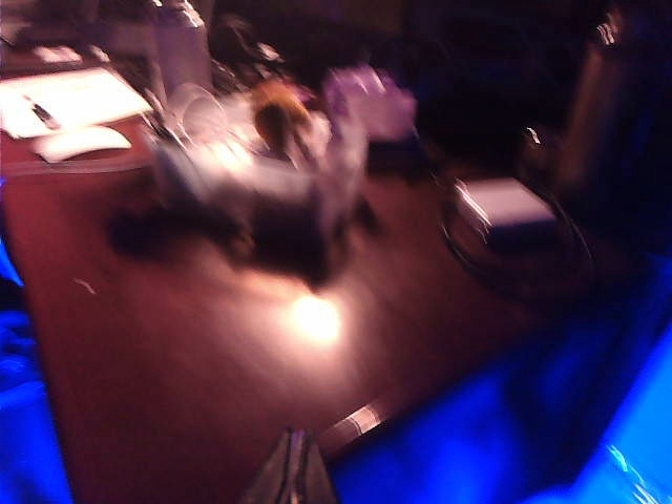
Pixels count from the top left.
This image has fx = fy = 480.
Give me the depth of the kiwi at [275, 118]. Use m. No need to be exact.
That's 0.51 m.
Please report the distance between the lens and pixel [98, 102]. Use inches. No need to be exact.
That's 34 in.
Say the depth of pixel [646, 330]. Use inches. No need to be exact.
I'd say 18 in.
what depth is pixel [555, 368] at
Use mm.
Around 443 mm.
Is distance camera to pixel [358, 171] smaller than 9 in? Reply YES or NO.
NO
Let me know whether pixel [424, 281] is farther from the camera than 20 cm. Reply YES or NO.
YES
